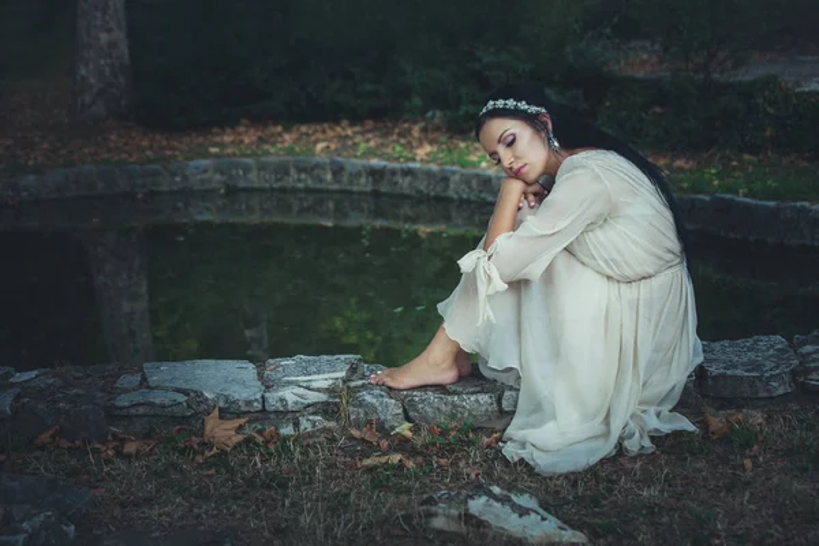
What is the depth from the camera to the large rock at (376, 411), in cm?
456.6
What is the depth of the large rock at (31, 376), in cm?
491.8
